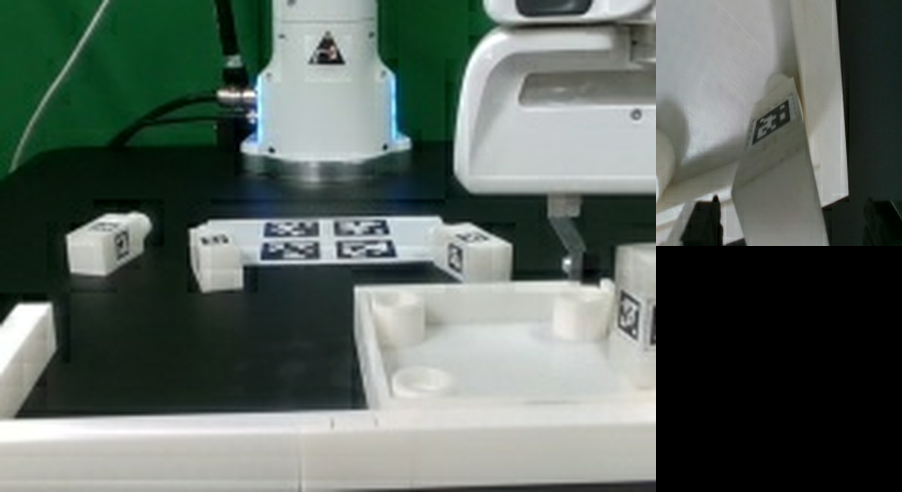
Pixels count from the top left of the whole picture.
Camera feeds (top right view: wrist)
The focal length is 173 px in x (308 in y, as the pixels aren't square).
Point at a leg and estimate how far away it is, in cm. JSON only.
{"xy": [775, 176], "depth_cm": 6.4}
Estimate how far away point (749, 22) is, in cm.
13.6
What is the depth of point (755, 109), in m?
0.12
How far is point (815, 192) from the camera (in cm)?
6.6
